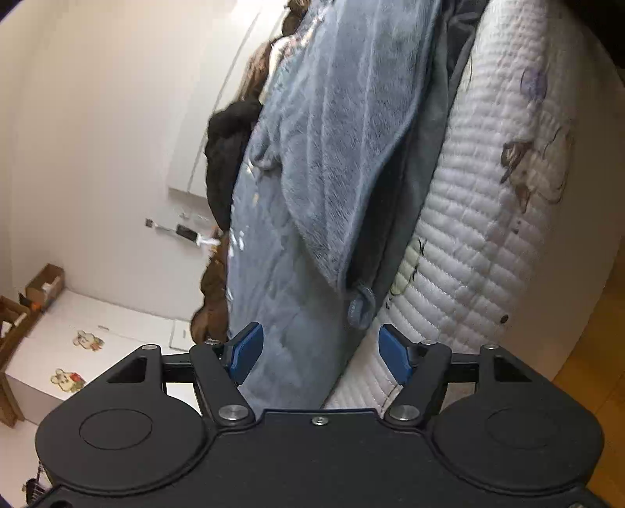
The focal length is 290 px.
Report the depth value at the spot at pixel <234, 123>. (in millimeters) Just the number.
1462
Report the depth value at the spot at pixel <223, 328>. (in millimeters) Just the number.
1109
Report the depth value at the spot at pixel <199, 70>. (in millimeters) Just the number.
1607
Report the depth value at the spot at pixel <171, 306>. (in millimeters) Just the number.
2272
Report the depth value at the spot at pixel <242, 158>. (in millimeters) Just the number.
1519
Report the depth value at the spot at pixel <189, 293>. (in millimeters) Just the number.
2273
